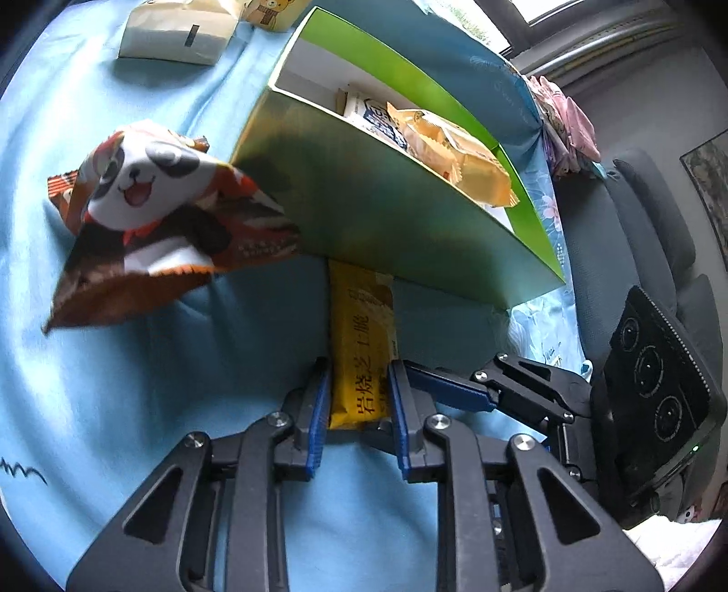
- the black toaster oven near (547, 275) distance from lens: black toaster oven not visible
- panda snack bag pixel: (159, 213)
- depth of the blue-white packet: 19.8 cm
